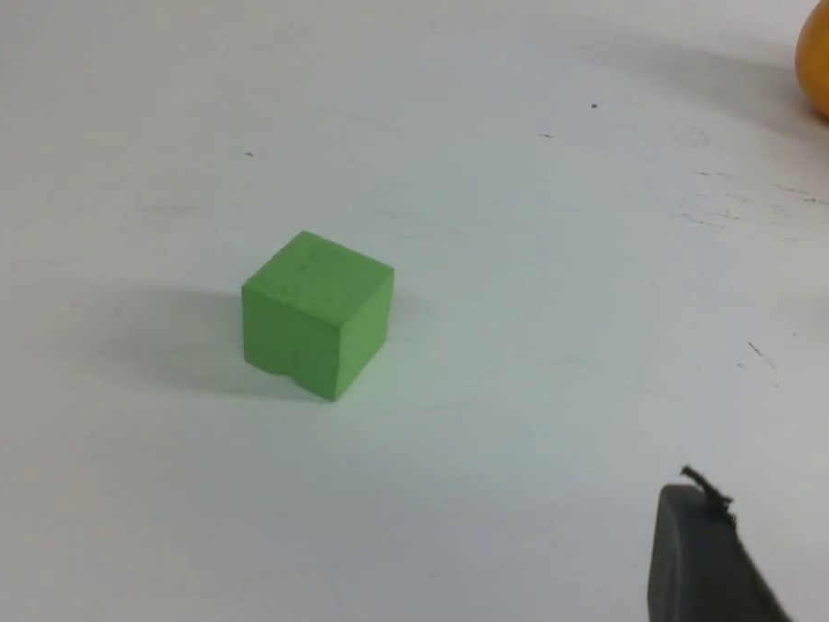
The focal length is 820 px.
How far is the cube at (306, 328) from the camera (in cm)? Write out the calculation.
True size ≈ 4.6 cm
Endpoints: (285, 375), (343, 247)
Size in the image = √((343 - 285)² + (375 - 247)²) = 141 px
Depth = focal length × true size / size in the image = 820 × 4.6 / 141 = 26.8 cm
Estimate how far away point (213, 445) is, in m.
0.249
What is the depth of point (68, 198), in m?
0.319
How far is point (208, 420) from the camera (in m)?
0.256
